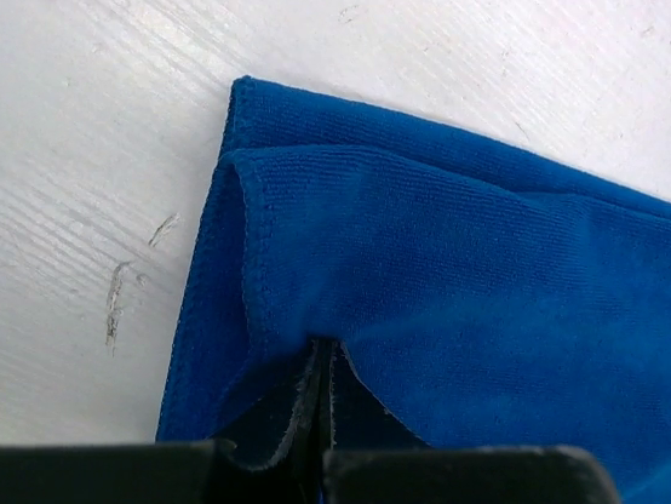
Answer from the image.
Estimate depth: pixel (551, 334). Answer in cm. Pixel (551, 334) sits about 16.4cm away.
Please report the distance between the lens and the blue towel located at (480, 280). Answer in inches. The depth is 6.0in.
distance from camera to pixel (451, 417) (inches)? 6.3in from the camera.
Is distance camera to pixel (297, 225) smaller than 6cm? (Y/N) N
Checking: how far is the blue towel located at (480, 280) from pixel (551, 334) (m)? About 0.038m, straight-line.
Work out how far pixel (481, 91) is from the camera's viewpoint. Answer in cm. It's roughly 15.4cm from the lens.
